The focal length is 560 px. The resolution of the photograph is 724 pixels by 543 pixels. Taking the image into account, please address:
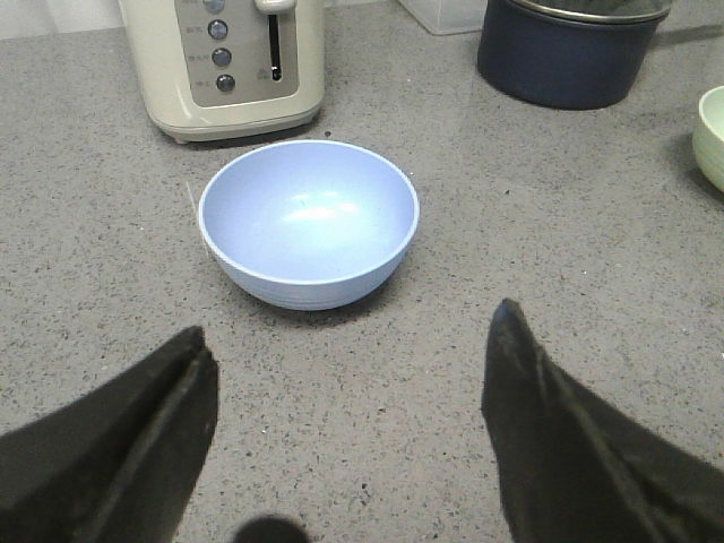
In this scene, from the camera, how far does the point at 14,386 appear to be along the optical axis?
30.6 centimetres

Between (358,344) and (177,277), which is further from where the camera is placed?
(177,277)

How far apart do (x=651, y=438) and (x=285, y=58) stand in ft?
1.320

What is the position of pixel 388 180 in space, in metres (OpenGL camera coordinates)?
(0.017, 0.045, -0.370)

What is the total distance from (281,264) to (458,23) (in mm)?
412

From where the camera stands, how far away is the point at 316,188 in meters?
0.394

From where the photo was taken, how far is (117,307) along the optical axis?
34.6 cm

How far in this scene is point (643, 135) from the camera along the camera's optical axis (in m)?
0.502

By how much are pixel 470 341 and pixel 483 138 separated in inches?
8.73

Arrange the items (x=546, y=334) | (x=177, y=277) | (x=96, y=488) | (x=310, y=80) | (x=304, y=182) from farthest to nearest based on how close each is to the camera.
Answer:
(x=310, y=80), (x=304, y=182), (x=177, y=277), (x=546, y=334), (x=96, y=488)

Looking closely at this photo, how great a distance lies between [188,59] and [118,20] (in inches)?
11.01

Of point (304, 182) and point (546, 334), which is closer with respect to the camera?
point (546, 334)

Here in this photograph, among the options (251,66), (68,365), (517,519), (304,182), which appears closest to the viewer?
(517,519)

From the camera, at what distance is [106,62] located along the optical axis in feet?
1.850

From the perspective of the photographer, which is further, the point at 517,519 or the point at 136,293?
the point at 136,293

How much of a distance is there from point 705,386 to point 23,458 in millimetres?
349

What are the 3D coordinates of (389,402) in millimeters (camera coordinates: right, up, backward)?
(15, -84, -306)

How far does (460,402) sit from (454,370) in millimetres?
20

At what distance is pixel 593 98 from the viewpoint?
1.692 ft

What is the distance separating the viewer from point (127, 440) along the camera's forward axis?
7.7 cm

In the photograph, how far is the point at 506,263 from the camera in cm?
38.4

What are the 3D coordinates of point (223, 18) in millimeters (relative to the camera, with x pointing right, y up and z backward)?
(-96, 159, -390)

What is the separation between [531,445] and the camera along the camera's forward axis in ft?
0.305
